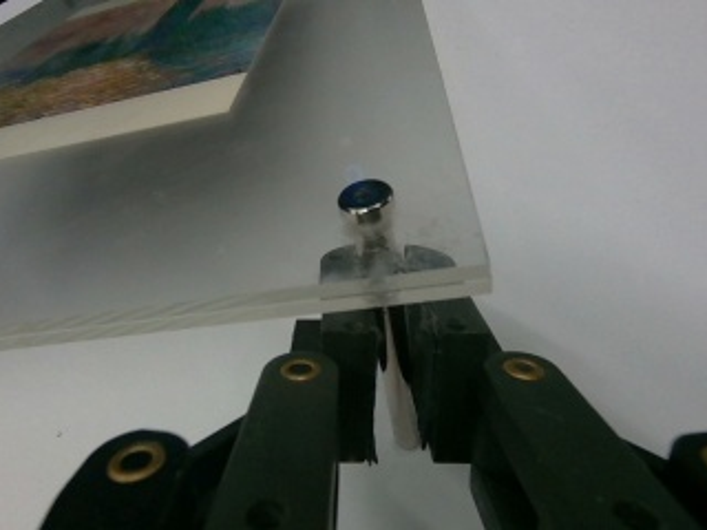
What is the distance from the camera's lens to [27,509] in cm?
12.4

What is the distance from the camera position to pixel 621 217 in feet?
0.447

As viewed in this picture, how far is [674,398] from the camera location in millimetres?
107

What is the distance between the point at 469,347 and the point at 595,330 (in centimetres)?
6.4

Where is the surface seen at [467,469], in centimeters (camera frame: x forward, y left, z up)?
(10.8, -2.5, -4.6)

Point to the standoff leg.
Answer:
(396,407)

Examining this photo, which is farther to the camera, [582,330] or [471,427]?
[582,330]

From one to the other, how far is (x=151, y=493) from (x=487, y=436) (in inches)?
1.77

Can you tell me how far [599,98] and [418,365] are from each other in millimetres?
136

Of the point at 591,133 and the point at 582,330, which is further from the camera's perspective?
the point at 591,133

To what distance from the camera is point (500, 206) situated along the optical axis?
148 millimetres

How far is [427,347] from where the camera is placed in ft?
0.245

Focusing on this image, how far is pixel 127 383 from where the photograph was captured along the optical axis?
0.140 m

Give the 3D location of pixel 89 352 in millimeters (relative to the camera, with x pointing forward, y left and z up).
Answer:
(148, 83, -27)

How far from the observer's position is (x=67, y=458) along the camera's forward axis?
0.130 metres

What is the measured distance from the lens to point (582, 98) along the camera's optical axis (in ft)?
0.549

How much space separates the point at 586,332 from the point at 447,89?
4.36 inches

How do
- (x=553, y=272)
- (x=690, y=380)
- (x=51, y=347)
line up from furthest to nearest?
(x=51, y=347) > (x=553, y=272) > (x=690, y=380)
